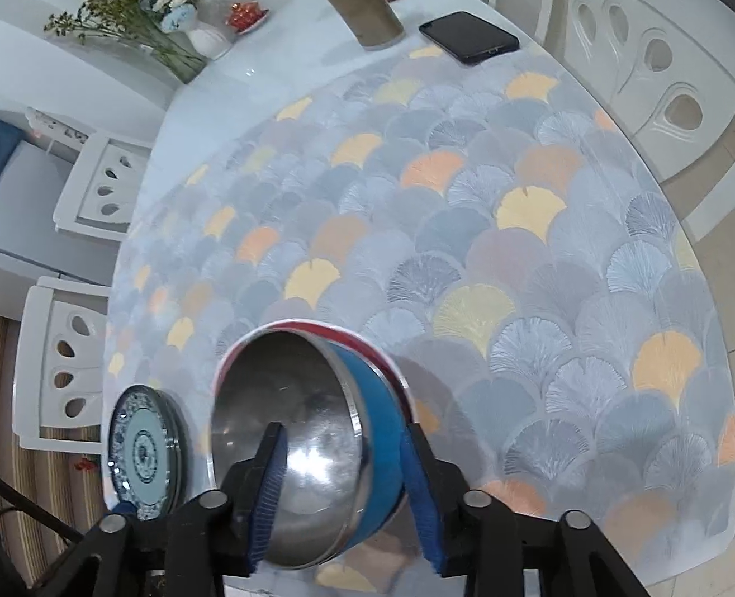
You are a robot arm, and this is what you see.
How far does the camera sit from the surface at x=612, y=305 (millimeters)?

184 mm, roughly.

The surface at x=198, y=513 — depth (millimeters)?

It's 61 mm away.

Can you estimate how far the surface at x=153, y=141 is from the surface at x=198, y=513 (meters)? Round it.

Best guess: 1.09 m.

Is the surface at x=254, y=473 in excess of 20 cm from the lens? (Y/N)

N

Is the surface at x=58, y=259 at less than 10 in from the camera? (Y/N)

N

